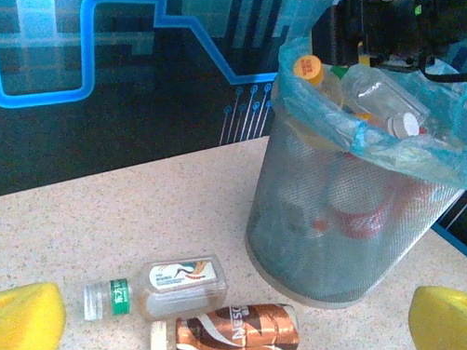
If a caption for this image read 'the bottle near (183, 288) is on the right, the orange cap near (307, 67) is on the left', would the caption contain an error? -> Yes
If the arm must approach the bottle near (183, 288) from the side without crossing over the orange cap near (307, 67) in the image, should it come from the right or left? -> Left
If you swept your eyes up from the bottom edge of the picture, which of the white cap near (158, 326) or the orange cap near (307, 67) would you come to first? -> The white cap
